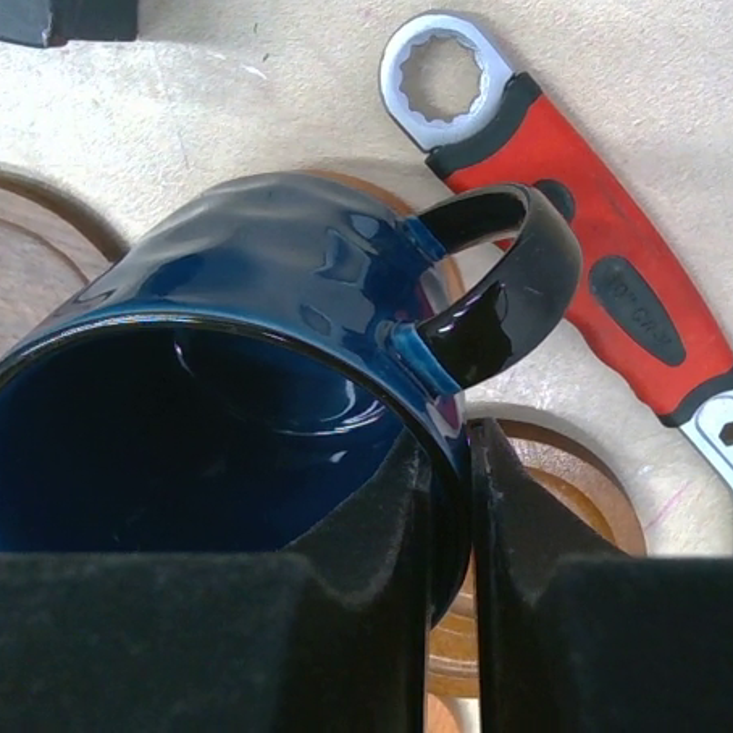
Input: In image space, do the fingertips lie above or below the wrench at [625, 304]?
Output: below
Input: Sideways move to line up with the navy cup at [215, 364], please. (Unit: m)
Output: 0.06 m left
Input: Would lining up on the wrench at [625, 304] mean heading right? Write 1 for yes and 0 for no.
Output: 1
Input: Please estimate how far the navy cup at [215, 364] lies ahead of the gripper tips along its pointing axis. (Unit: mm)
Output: 25 mm
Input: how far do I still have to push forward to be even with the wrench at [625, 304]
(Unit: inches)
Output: 2 in
